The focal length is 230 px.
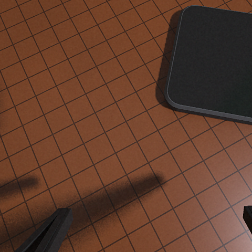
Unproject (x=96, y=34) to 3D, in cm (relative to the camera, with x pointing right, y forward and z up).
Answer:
(-1.9, 15.6, 6.2)

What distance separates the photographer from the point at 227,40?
5.28 inches

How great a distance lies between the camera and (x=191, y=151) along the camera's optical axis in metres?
0.128

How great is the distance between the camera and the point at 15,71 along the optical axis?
156mm

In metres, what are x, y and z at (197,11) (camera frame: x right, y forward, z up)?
(0.046, 0.142, 0.074)

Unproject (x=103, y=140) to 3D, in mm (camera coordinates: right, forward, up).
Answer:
(-13, 136, -9)

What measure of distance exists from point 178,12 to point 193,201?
0.123 metres

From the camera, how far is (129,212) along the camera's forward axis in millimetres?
124

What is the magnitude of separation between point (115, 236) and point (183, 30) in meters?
0.127

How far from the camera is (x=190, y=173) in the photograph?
0.411ft

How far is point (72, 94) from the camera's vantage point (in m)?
0.147

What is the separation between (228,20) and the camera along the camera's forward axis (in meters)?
0.137

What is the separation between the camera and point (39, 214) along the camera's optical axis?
0.130 meters

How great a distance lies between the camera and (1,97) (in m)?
0.152
